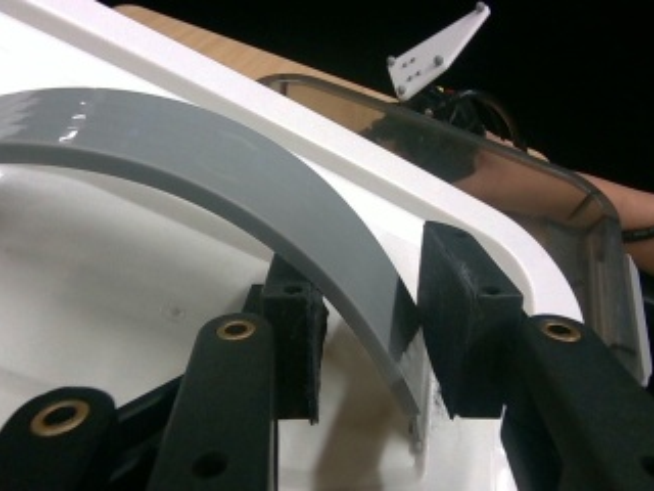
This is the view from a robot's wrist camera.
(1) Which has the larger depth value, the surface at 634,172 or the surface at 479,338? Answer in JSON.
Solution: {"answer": "surface at 634,172"}
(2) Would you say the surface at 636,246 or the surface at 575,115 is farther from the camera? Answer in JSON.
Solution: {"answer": "surface at 575,115"}
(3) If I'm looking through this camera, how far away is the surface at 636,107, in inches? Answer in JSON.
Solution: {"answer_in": 31.1}
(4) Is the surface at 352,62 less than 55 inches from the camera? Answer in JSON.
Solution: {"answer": true}
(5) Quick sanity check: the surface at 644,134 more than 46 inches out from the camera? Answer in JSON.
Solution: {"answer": false}
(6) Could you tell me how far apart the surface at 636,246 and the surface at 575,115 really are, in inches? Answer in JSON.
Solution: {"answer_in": 21.0}
